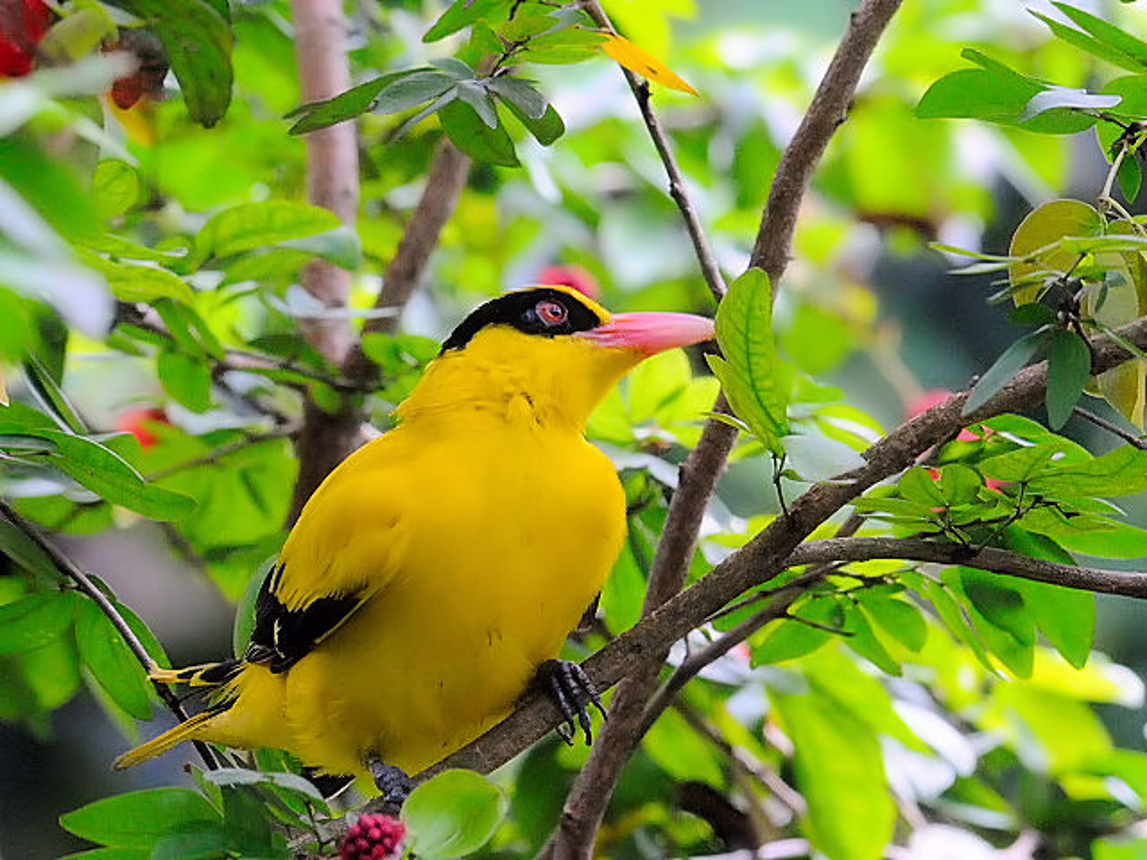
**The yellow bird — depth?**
50.0 centimeters

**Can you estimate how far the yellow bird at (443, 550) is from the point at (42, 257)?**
20.9 centimeters

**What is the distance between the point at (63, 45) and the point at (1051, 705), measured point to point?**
37.9 centimeters

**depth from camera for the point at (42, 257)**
30.2 centimeters

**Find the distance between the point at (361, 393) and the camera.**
60.6 centimeters

